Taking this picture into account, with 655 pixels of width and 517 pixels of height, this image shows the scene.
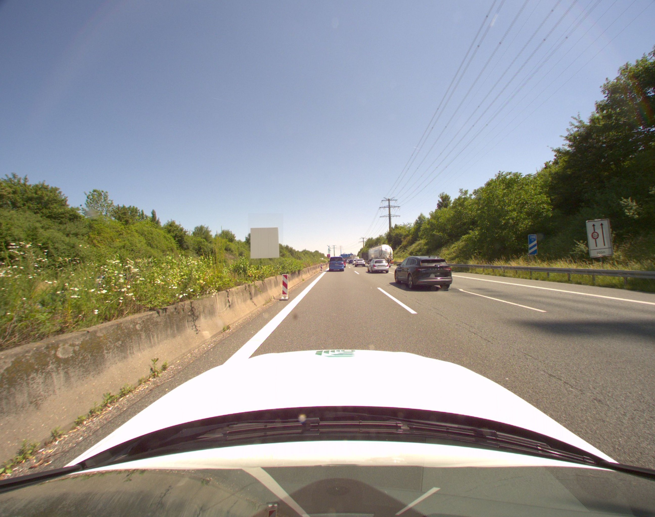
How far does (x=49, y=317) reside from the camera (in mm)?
2706

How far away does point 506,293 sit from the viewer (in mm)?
9786

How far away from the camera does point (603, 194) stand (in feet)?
56.4

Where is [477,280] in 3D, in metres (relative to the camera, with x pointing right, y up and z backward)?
(9.10, -1.46, -15.37)

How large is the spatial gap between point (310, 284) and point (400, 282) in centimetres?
530

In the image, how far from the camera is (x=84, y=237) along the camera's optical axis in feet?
87.2

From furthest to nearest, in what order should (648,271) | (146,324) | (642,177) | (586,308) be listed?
1. (642,177)
2. (648,271)
3. (586,308)
4. (146,324)

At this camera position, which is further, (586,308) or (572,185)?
(572,185)

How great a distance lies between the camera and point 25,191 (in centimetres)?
2324

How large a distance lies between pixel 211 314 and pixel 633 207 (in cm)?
2385

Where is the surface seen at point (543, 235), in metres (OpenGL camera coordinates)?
(19.67, 1.97, -22.78)

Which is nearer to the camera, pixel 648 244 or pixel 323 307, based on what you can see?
pixel 323 307

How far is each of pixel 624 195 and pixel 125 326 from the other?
26.3m

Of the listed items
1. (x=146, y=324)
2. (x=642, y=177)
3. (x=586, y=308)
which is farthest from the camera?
(x=642, y=177)

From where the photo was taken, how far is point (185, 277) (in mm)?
5471

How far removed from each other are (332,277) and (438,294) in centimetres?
1101

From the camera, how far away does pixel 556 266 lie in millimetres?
15836

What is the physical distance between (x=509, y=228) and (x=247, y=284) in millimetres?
25228

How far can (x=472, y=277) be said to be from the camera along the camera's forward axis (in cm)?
1789

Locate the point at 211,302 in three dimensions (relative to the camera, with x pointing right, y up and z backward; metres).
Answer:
(-2.54, -0.96, -5.18)

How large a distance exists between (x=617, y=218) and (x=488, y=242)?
9159 mm

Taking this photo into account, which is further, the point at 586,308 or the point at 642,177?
the point at 642,177

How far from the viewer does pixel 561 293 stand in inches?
372
